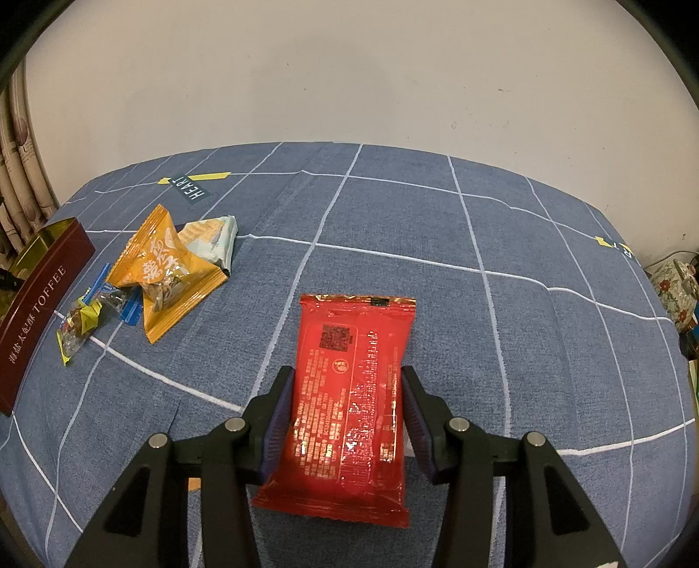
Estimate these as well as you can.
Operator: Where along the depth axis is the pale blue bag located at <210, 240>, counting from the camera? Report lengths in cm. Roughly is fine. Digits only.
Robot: 17
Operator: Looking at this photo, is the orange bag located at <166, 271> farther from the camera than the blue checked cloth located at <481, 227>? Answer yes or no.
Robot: no
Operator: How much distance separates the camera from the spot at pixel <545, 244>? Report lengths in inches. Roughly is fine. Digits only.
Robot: 8
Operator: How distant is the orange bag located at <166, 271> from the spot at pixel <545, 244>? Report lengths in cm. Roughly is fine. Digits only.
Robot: 31
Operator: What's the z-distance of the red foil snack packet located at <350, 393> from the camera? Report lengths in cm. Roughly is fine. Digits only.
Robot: 10
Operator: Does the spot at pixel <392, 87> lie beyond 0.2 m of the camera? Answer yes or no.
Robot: yes
